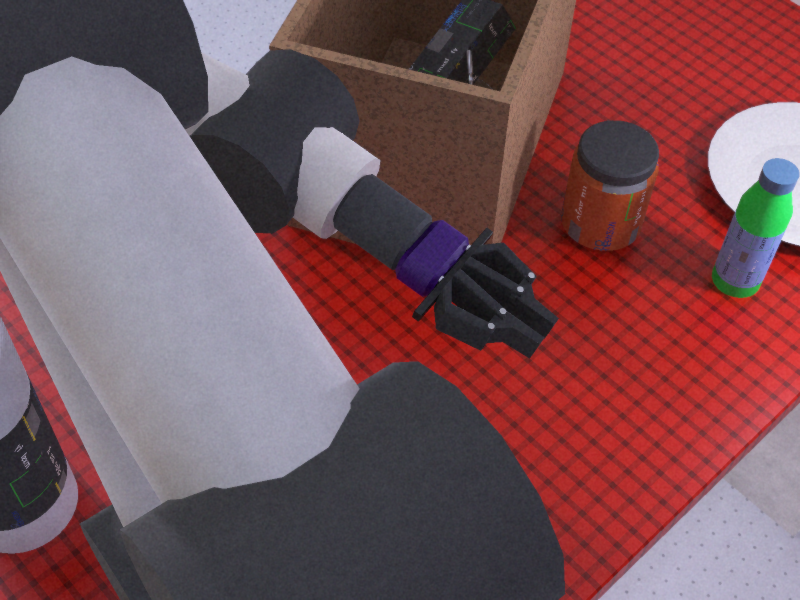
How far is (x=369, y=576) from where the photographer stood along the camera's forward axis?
0.354 metres

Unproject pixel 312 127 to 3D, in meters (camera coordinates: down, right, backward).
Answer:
(-0.116, -0.059, -0.749)

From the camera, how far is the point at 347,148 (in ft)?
2.456

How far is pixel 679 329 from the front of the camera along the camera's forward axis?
100.4 centimetres

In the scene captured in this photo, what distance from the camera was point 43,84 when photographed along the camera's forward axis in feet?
1.353

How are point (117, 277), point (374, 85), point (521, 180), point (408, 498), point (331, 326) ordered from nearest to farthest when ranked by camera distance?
point (408, 498)
point (117, 277)
point (374, 85)
point (331, 326)
point (521, 180)

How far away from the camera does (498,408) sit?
0.952 metres

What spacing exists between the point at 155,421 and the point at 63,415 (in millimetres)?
590

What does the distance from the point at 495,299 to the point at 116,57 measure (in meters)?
0.385

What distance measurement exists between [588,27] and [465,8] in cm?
22.1

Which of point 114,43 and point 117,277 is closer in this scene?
point 117,277

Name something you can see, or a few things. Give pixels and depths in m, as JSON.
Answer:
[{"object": "jar", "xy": [610, 185], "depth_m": 0.987}]

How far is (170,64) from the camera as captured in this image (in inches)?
17.44

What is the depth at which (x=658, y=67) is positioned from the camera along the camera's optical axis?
3.981 feet

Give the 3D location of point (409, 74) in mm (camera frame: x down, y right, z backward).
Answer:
(-177, 7, -877)

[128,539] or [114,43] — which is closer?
[128,539]

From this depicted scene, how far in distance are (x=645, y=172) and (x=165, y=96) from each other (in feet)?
2.013

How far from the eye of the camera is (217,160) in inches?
29.13
